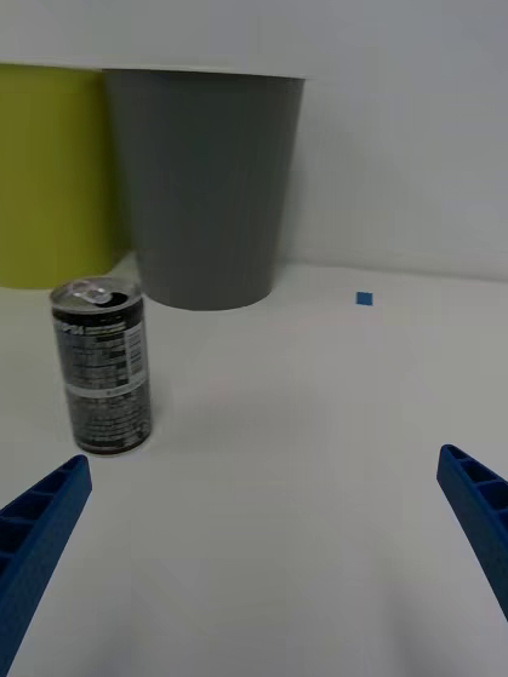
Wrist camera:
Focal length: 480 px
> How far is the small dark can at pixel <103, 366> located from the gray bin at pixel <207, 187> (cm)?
23.5 centimeters
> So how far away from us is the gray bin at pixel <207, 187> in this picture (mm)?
443 millimeters
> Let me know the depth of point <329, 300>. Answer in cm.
54.6 centimeters
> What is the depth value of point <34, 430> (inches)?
12.9 inches
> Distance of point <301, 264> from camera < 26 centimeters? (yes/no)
no
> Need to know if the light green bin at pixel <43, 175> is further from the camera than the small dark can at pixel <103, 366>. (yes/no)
yes
